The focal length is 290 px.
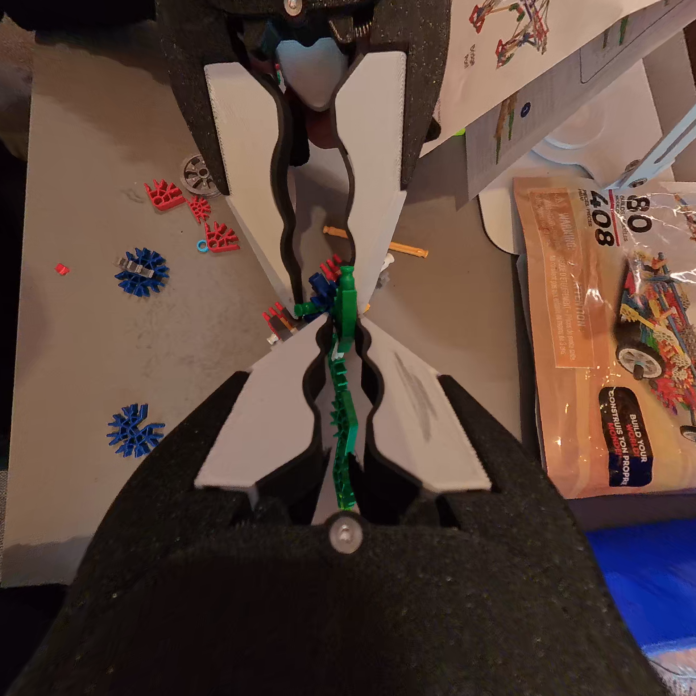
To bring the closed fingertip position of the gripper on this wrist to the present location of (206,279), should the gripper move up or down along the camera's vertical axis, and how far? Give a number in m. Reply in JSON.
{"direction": "up", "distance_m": 0.040}

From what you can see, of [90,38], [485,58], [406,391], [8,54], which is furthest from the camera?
[8,54]

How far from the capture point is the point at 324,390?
0.23 m

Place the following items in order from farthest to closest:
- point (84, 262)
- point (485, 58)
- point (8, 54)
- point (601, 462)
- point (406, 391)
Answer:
point (8, 54) → point (84, 262) → point (601, 462) → point (485, 58) → point (406, 391)

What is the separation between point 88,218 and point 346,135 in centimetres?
24.7

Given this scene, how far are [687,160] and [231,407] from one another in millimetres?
413

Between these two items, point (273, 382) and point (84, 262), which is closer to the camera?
point (273, 382)

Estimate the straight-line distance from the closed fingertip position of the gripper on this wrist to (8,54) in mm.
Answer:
579

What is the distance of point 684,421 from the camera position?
0.22 m

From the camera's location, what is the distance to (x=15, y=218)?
27.4cm

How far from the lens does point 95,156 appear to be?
243 millimetres

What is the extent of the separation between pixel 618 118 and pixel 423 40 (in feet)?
0.92

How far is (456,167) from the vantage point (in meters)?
0.25

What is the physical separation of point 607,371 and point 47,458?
1.368 feet

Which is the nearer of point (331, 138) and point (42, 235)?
point (331, 138)

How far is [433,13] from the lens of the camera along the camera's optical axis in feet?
0.30

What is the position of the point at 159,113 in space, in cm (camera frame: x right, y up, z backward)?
(-16.1, 20.0, -24.9)

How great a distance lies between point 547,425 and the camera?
20.4 centimetres

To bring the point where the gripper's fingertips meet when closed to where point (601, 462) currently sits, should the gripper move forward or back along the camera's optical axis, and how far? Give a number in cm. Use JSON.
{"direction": "forward", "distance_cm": 5.0}

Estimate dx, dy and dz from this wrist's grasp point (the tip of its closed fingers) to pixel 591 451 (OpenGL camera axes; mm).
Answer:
(168, -87, -50)

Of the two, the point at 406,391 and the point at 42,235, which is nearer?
the point at 406,391

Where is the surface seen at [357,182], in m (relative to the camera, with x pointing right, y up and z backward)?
(0.004, 0.066, -0.116)

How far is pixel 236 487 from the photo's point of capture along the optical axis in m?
0.06

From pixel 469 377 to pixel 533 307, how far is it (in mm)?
70

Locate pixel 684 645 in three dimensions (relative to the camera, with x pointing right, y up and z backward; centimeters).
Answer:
(13.4, -11.8, -11.6)

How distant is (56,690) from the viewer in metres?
0.04

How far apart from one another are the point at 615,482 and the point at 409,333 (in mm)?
176
